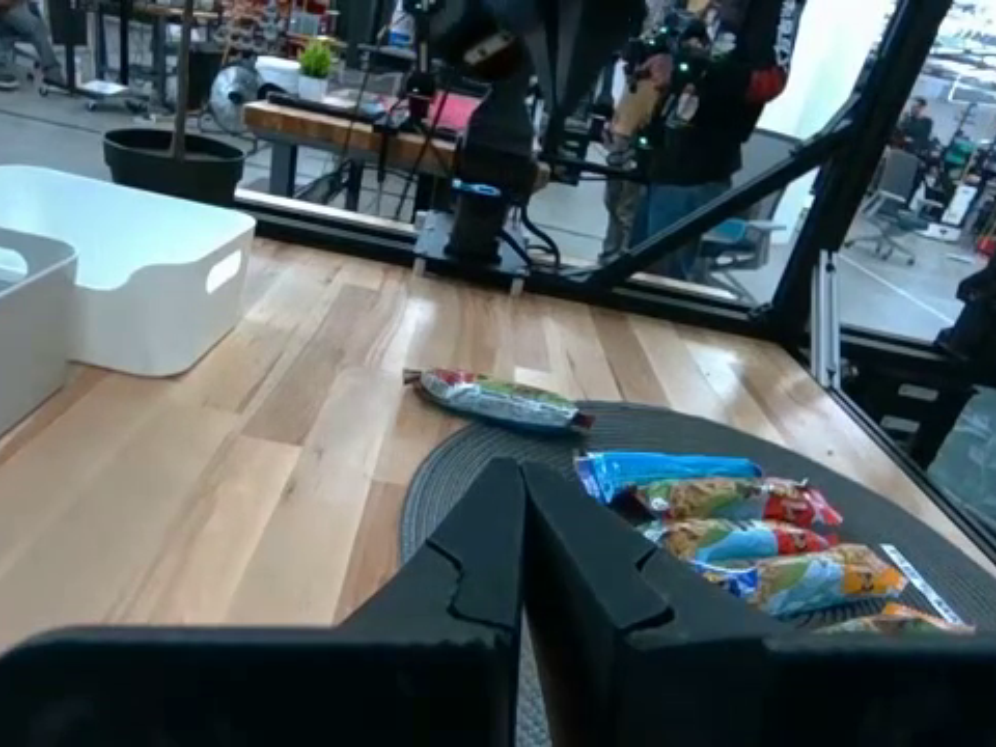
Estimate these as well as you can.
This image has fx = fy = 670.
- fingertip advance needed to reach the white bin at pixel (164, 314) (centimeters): 29.8
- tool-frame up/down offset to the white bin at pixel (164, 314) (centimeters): down 4.6
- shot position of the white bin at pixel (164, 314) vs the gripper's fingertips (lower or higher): higher
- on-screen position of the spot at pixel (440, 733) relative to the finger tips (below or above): below
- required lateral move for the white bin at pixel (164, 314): left
